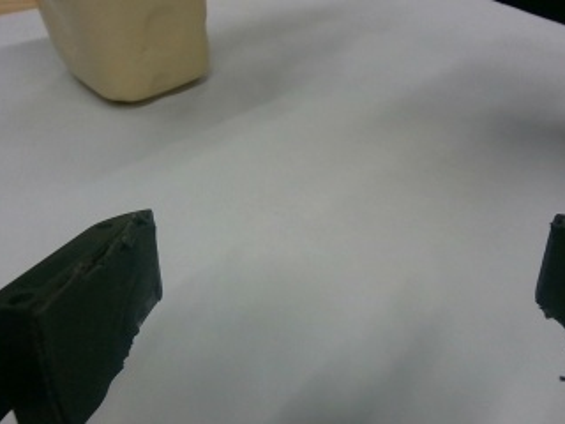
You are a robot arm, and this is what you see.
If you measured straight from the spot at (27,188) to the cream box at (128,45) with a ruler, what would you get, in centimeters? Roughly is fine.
10 cm.
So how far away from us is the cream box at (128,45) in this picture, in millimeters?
232 mm.
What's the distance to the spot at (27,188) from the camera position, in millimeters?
211 mm.
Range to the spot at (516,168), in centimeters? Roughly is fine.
24 cm.
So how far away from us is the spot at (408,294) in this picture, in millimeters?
177 mm.
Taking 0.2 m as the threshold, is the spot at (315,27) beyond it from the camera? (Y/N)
Y.
